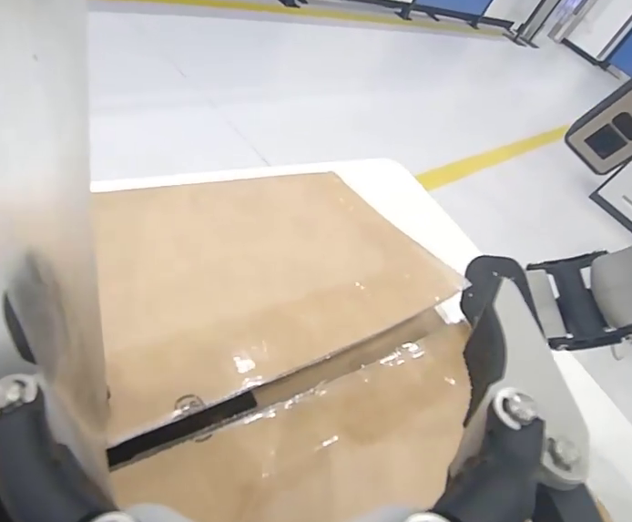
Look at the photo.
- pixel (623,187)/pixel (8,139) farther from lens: Pixel (623,187)
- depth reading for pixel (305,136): 1.9 meters
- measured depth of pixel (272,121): 1.8 meters
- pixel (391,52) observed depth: 2.9 meters
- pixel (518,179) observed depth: 2.5 meters
